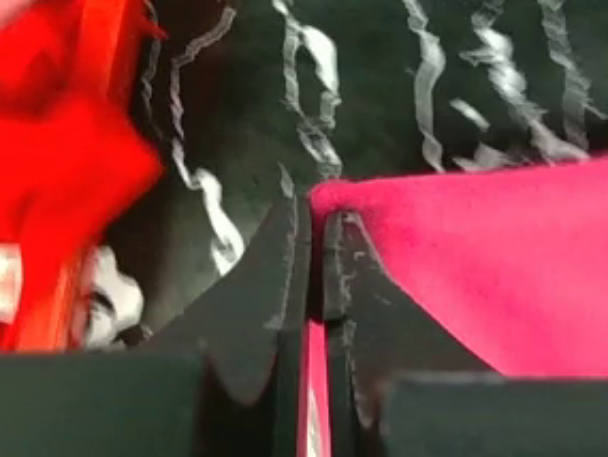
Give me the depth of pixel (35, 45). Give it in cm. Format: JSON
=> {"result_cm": 25.1}
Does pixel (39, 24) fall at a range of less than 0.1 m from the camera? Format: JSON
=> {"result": false}
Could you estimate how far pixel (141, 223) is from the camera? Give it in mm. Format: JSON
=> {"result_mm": 345}
